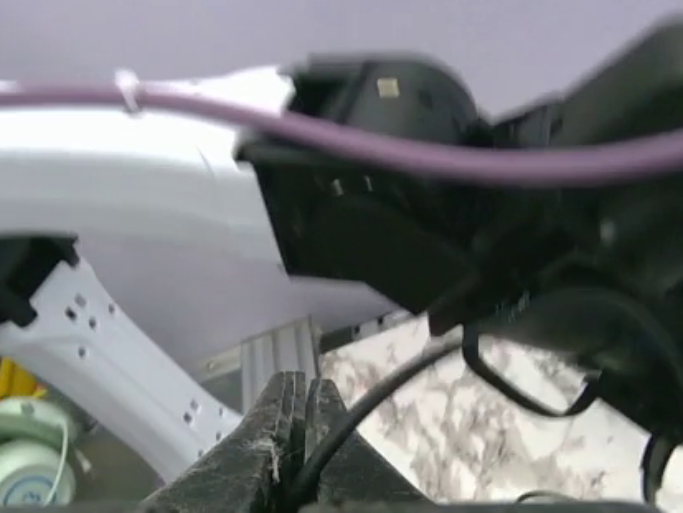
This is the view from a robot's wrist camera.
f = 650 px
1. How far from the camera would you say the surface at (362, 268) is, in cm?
Depth: 22.8 cm.
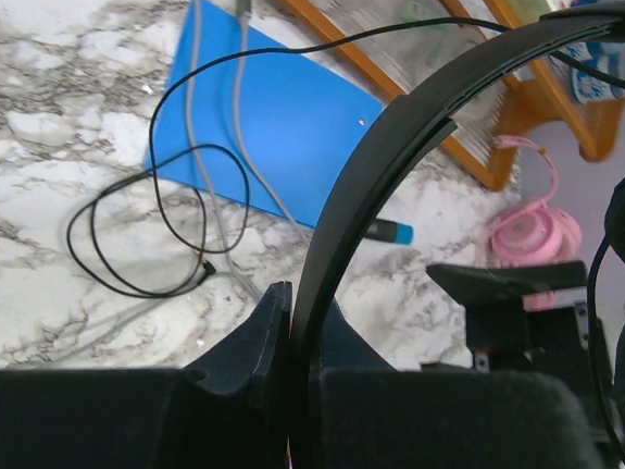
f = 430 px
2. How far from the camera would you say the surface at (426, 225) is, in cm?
Depth: 59.2 cm.
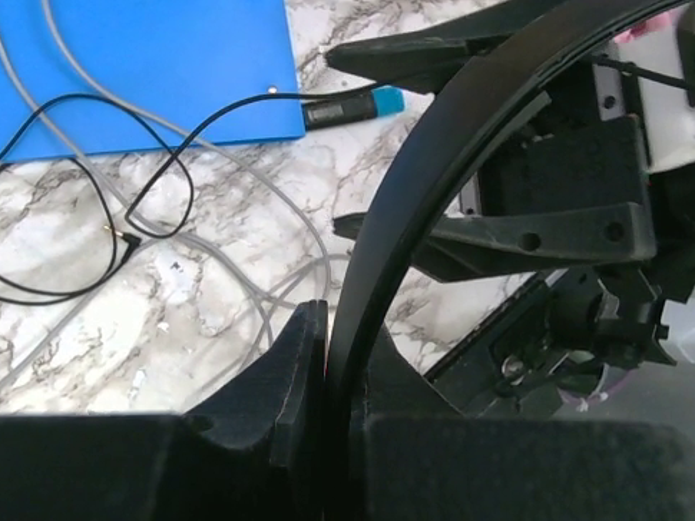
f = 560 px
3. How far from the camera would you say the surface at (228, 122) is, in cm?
Depth: 44.7 cm.
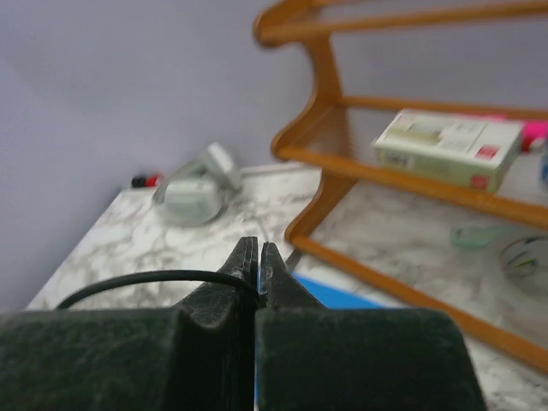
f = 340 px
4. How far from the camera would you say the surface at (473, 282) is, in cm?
Depth: 38.7 cm.
